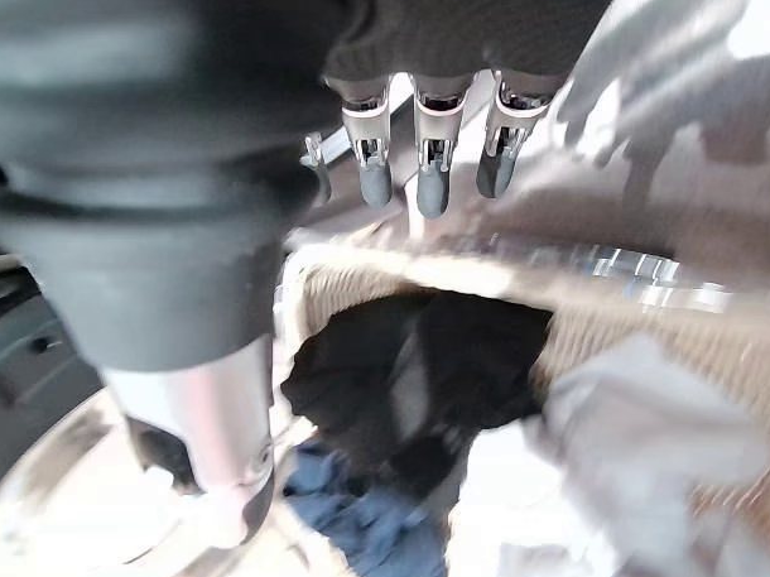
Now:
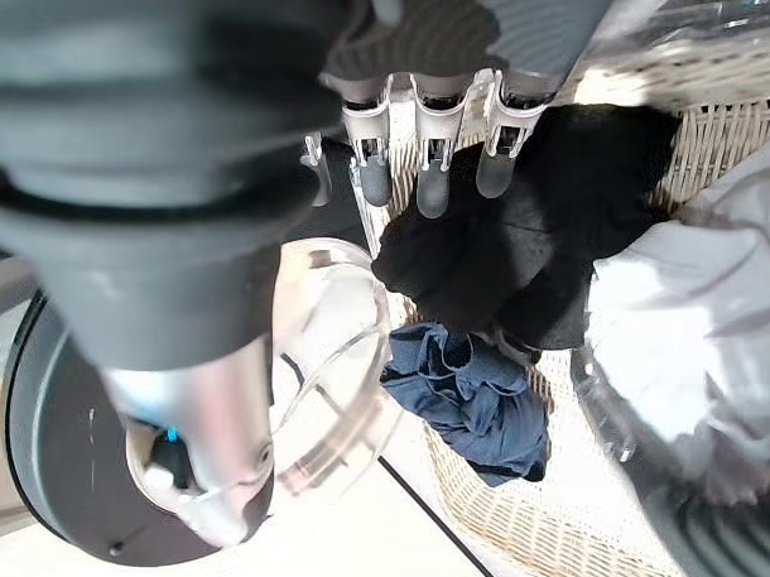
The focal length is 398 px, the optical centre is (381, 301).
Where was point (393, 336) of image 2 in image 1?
[298, 452]
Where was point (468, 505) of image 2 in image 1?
out of view
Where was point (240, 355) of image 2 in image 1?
on the gripper
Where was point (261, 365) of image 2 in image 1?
on the gripper
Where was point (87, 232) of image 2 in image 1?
on the gripper
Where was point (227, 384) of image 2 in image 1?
on the gripper
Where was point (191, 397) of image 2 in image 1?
on the gripper
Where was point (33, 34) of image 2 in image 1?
on the gripper
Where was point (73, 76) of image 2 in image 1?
on the gripper
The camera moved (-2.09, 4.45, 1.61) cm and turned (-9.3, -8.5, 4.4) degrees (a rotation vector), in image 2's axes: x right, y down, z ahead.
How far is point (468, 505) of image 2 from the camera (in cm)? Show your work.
Match in image 1: out of view, so can't triangulate
Estimated depth ≈ 45.8 cm
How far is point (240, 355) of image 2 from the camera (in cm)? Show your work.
Match in image 1: it moves with the camera, so can't triangulate
Estimated depth ≈ 6.9 cm
